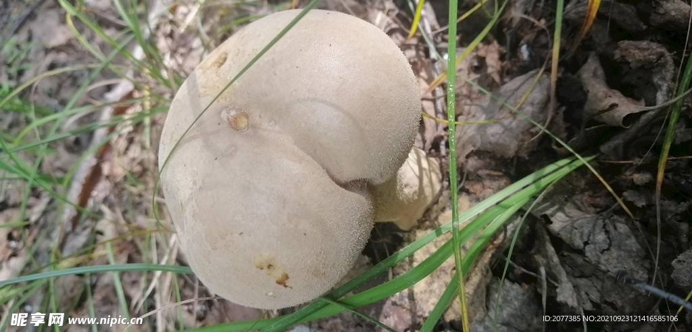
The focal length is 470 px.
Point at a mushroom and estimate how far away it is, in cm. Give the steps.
Location: (285, 155)
Opposite edges: (219, 293), (351, 18)
Size in the image = sqrt((351 - 219)^2 + (293 - 18)^2) = 305 px
True size ≈ 8.7 cm
Distance = focal length * true size / size in the image = 470 * 8.7 / 305 = 13.4 cm
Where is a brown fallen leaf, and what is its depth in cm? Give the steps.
Location: (509, 121)
Opposite edges: (457, 155), (549, 86)
Size in the image = sqrt((549 - 457)^2 + (155 - 86)^2) = 115 px
True size ≈ 4.6 cm
Distance = focal length * true size / size in the image = 470 * 4.6 / 115 = 18.8 cm
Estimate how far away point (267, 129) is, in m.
0.14
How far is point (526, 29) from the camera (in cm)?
19.6
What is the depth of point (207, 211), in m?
0.13
